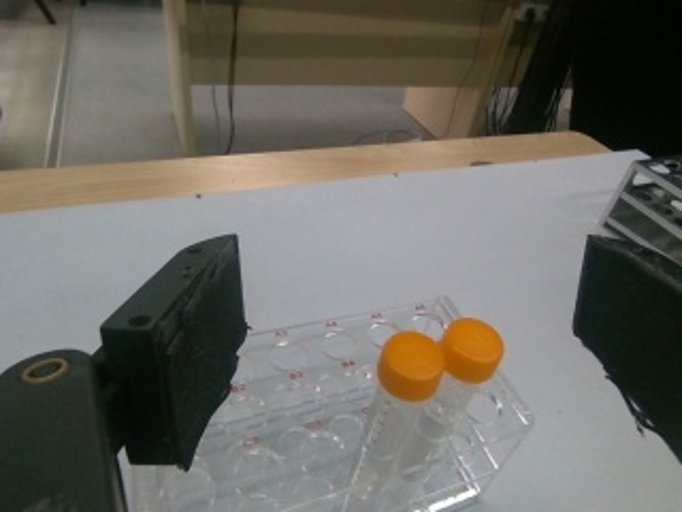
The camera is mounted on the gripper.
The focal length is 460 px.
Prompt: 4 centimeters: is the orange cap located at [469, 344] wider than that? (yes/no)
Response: no

